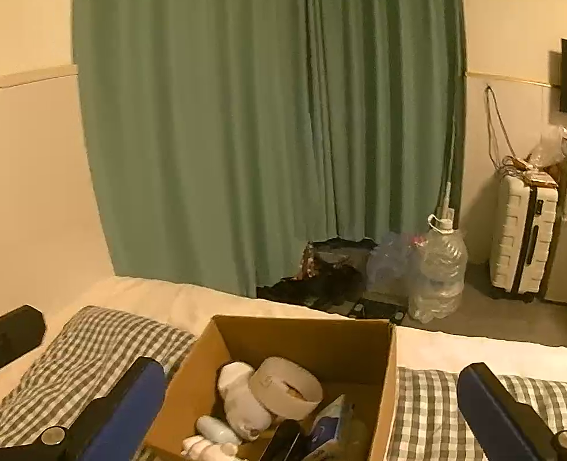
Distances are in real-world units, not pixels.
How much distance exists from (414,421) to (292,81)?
1921 mm

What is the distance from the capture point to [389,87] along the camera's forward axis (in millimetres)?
1992

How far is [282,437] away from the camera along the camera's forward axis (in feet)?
1.063

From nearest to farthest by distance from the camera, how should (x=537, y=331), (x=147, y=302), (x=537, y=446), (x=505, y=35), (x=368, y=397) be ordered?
(x=537, y=446)
(x=368, y=397)
(x=147, y=302)
(x=537, y=331)
(x=505, y=35)

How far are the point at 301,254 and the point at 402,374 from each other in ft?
5.477

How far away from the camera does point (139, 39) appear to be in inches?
36.75

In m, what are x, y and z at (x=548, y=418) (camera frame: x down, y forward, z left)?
(0.211, 0.279, -0.302)

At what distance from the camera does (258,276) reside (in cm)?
181.7

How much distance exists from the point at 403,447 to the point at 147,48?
1195 millimetres

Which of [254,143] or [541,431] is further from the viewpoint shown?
[254,143]

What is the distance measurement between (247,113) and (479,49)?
137.9cm

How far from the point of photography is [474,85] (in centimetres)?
171.6

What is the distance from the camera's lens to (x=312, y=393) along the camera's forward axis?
1.247 feet

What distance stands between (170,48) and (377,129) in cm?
141.5

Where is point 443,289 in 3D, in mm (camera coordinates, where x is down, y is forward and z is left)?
(269, 1535, -750)

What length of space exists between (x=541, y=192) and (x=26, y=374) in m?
1.950

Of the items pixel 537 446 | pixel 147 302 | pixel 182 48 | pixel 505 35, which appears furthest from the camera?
pixel 505 35

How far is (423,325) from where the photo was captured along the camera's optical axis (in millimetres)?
1561

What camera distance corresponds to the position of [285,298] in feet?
5.787

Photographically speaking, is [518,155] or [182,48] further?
[518,155]

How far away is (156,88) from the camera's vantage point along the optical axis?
3.480ft

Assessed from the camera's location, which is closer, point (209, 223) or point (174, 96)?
point (174, 96)

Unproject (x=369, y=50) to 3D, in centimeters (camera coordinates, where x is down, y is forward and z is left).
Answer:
(-111.7, 194.6, -50.5)
